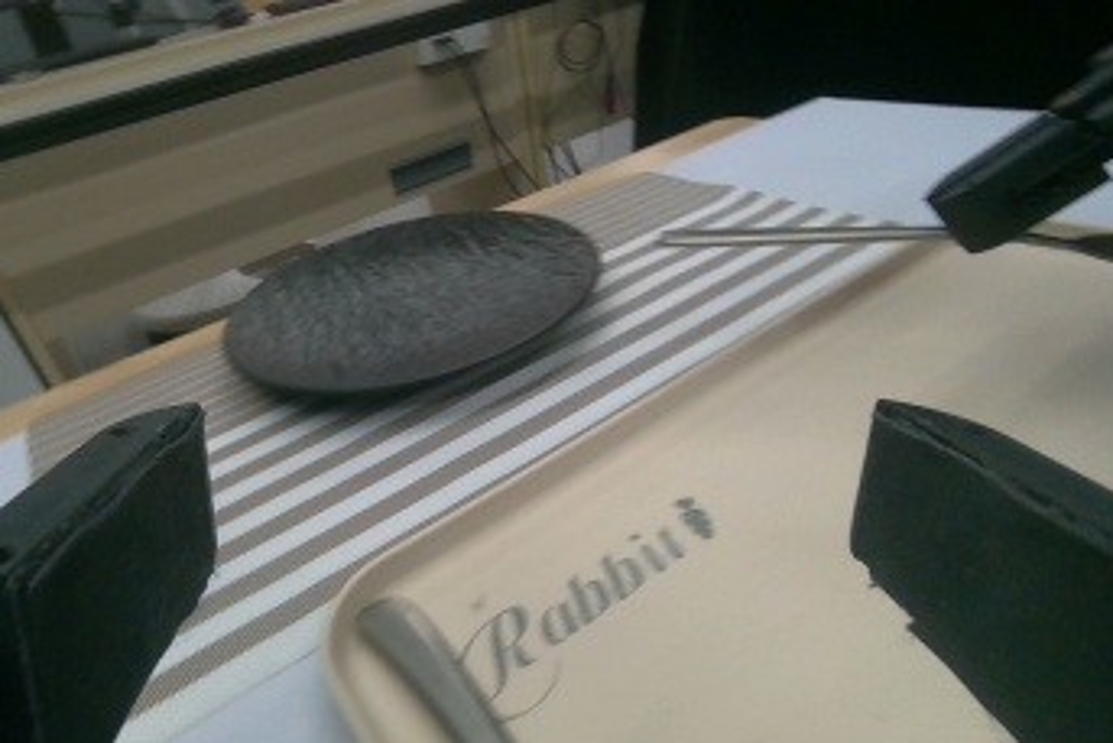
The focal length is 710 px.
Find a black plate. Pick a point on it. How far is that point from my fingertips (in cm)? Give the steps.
Where the fingertips would meet: at (515, 434), depth ≈ 11.4 cm
Black plate: at (416, 300), depth ≈ 40.2 cm
Forward = object depth - fingertip depth = 40.2 - 11.4 = 28.8 cm
Right of the fingertips ≈ -3.2 cm
Down from the fingertips ≈ -5.8 cm
Distance = √(forward² + right² + down²) = √(28.8² + (-3.2)² + (-5.8)²) = 29.6 cm
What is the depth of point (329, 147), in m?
1.46
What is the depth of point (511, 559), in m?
0.23
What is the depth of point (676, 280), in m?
0.38
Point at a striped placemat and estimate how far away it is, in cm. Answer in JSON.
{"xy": [335, 472], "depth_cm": 29.5}
